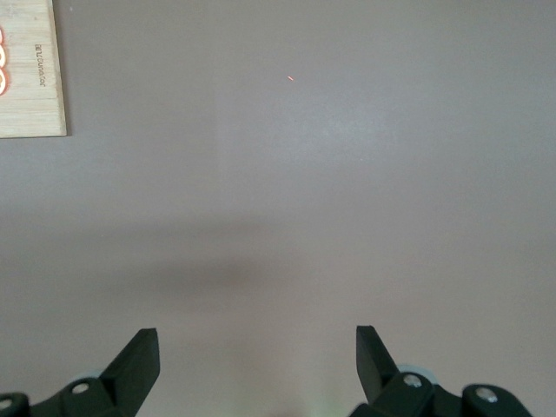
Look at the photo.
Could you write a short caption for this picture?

A robot's view of a mostly bare grey surface with a pale wooden item in the corner.

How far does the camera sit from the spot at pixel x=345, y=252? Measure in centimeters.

64.4 cm

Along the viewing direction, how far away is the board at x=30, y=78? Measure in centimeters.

58.3 cm

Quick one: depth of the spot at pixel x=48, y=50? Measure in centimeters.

57.9 cm

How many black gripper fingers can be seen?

Two black gripper fingers can be seen.

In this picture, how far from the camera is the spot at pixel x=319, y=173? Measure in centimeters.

62.4 cm

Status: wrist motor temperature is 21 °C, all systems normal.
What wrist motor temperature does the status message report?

The wrist motor temperature is reported as 21 °C.

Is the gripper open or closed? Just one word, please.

Open

